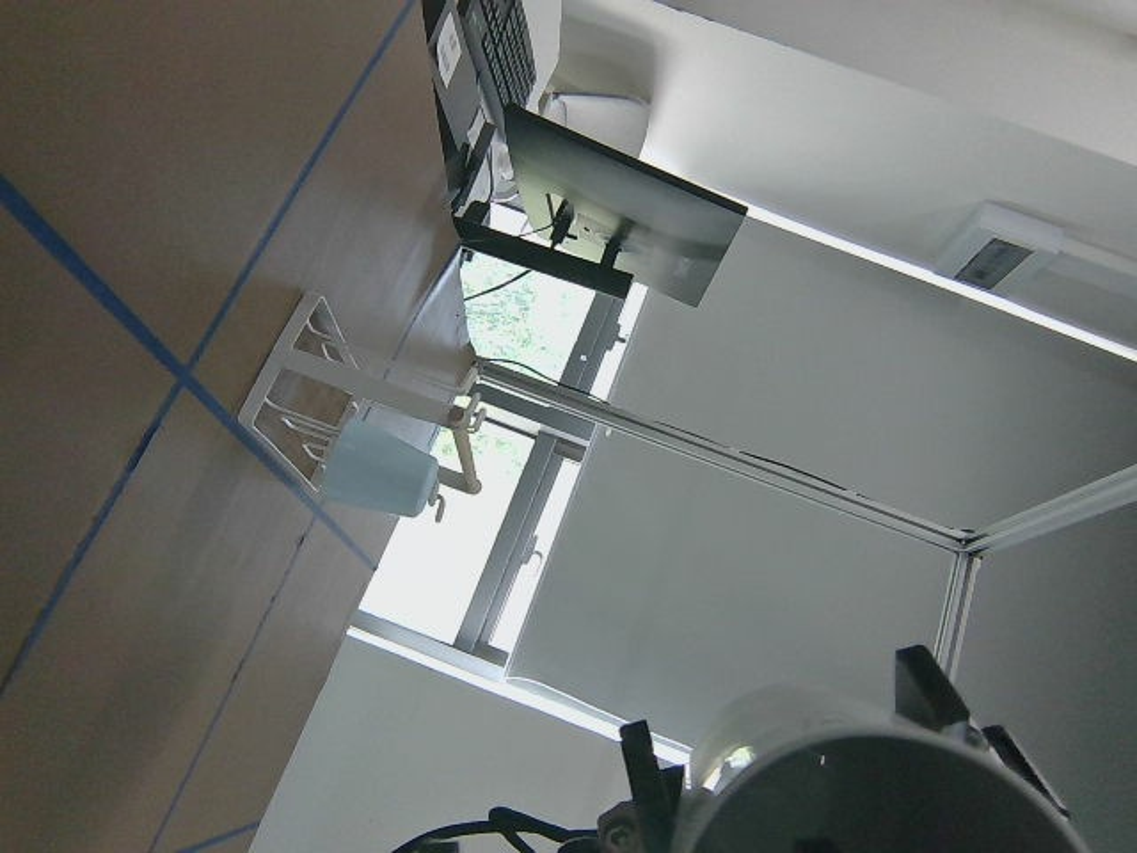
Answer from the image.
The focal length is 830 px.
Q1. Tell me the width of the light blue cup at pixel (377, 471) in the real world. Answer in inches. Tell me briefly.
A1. The real width of the light blue cup at pixel (377, 471) is roughly 3.6in.

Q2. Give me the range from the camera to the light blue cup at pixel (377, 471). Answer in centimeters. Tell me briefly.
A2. The distance between the lens and the light blue cup at pixel (377, 471) is 68.9cm.

